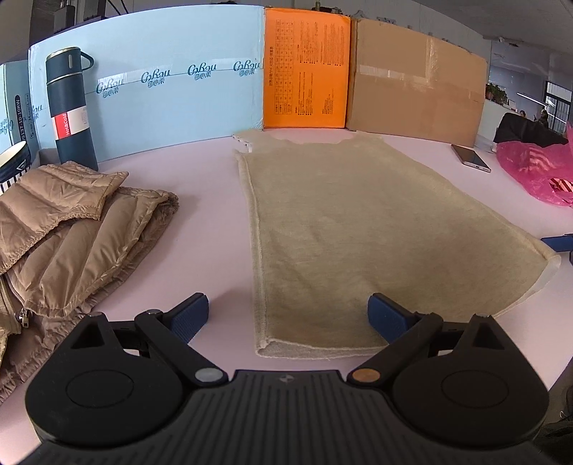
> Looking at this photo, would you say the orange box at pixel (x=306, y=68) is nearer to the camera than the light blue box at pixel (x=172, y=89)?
No.
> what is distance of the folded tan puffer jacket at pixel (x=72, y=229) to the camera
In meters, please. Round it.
0.18 m.
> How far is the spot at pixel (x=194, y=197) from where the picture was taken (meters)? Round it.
0.28 m.
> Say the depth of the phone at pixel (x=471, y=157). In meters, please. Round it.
0.49 m.
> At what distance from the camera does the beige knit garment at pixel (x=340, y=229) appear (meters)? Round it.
0.23 m.
